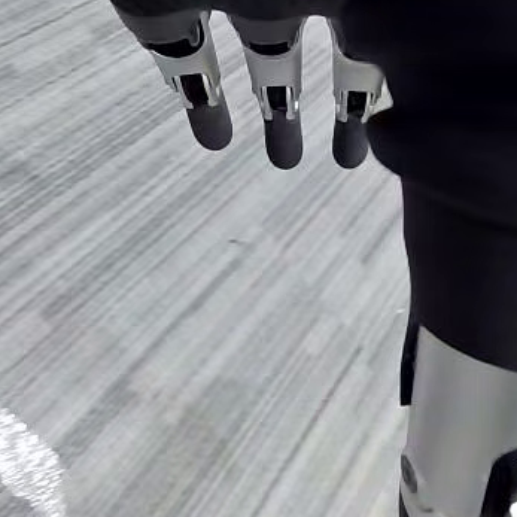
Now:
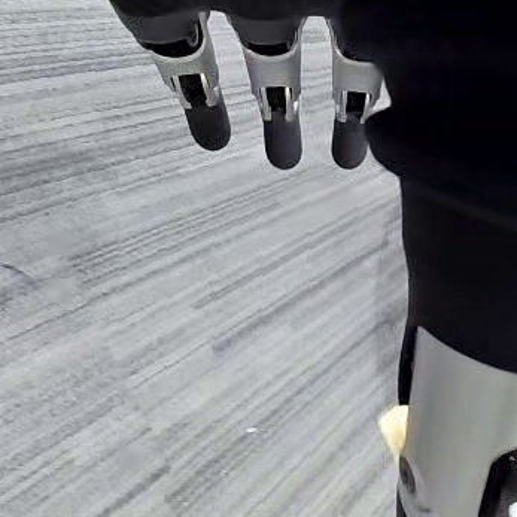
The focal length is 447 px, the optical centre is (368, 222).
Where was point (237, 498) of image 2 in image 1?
hidden
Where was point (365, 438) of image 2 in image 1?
hidden
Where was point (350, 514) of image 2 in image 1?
hidden
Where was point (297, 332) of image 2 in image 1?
hidden
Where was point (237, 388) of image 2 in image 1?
[381, 286]
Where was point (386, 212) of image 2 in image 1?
hidden
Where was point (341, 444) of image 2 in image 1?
hidden
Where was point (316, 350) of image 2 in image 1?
hidden
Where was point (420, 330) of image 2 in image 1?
on the gripper
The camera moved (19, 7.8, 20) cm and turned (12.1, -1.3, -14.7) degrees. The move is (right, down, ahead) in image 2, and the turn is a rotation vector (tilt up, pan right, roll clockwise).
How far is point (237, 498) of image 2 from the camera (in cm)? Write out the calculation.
Same point in image 1: hidden, so can't triangulate
Estimated depth ≈ 67.5 cm
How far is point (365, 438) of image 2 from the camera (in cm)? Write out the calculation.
Same point in image 1: hidden, so can't triangulate
Estimated depth ≈ 86.0 cm
